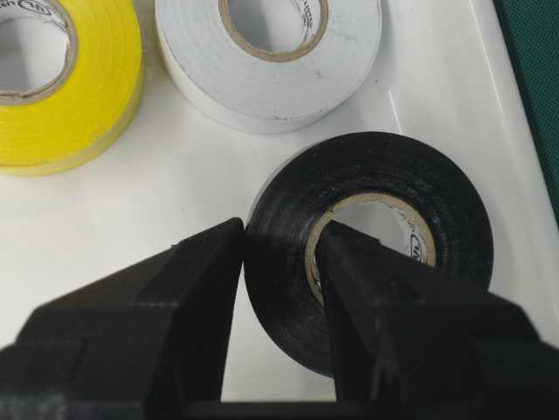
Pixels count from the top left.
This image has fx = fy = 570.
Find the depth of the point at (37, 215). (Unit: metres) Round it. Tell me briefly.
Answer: Roughly 0.19 m from the viewpoint.
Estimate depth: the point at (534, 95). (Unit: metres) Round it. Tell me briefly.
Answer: 0.22 m, roughly.
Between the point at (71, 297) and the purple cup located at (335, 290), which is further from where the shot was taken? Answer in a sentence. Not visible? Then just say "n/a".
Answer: n/a
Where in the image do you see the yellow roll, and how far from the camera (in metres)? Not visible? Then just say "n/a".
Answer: (61, 87), 0.17 m
